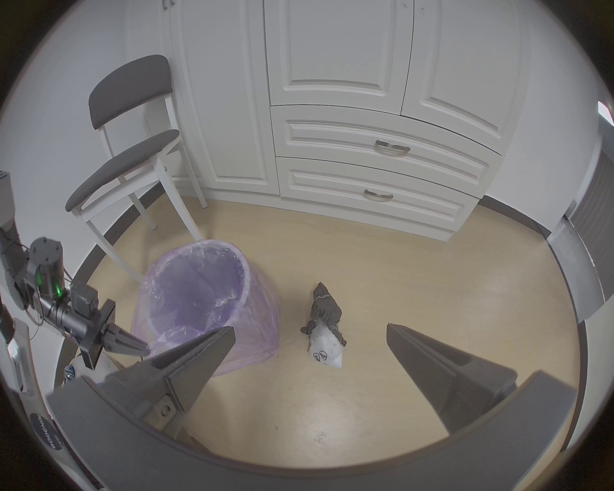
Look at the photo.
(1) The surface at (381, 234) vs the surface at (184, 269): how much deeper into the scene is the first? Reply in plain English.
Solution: Around 34.2 centimetres deeper.
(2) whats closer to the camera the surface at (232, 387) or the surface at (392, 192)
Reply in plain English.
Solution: It's the surface at (232, 387).
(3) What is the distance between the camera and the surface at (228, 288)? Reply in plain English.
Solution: That's 41.0 centimetres.
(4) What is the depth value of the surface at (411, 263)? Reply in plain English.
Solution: I'd estimate 57.5 centimetres.
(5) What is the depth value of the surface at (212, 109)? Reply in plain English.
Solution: Somewhere near 46.1 centimetres.
